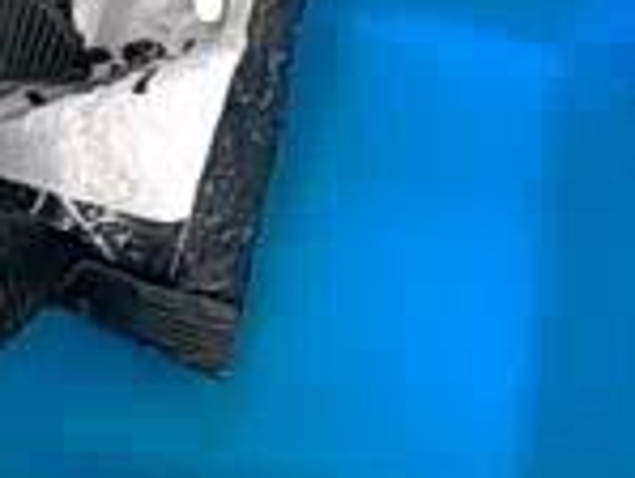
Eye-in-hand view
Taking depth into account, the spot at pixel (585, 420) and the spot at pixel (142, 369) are 9.7 cm apart.
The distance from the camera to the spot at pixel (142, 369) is 19.6 cm.
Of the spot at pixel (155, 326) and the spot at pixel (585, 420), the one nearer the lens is the spot at pixel (155, 326).
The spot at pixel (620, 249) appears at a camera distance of 21.7 cm.
